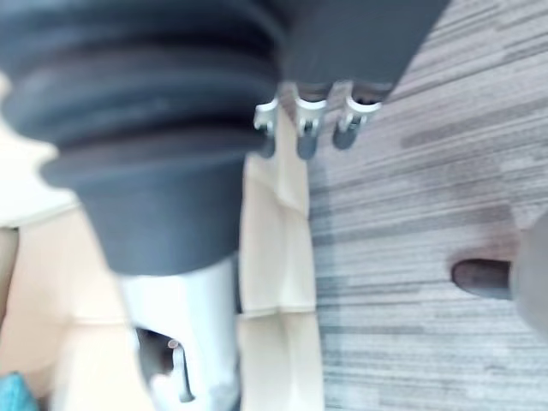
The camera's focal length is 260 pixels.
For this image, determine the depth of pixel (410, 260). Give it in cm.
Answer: 55.1 centimeters.
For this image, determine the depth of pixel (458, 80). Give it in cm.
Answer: 57.3 centimeters.
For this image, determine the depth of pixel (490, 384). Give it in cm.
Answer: 46.0 centimeters.
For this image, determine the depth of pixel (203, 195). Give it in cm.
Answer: 6.1 centimeters.
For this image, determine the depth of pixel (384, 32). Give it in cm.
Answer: 6.7 centimeters.
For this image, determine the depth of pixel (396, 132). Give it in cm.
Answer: 61.8 centimeters.
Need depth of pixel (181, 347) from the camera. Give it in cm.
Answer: 7.7 centimeters.
